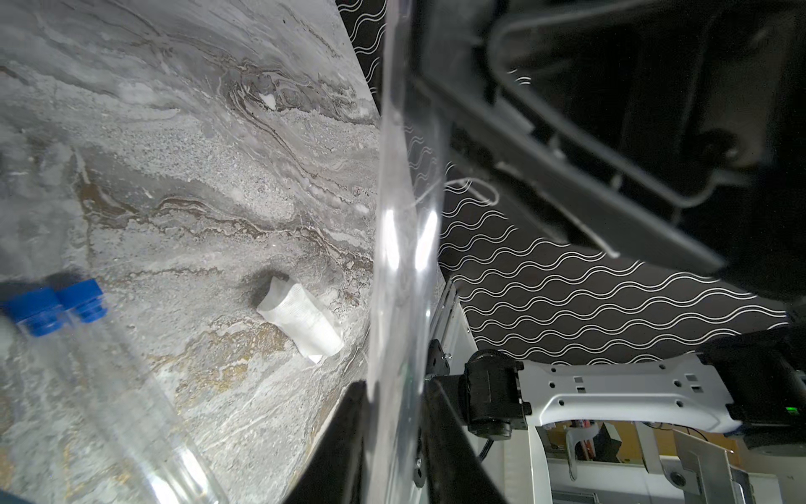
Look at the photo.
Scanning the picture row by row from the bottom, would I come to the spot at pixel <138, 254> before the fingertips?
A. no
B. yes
A. no
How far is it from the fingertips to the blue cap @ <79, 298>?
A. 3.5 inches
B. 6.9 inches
B. 6.9 inches
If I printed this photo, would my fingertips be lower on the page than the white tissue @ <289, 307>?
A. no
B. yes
B. yes
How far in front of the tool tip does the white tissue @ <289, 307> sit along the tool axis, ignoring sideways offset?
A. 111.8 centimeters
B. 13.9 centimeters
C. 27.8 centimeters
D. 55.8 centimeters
B. 13.9 centimeters
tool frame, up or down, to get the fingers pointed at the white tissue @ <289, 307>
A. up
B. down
B. down
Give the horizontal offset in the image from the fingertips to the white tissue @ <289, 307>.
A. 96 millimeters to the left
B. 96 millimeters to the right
A. 96 millimeters to the left
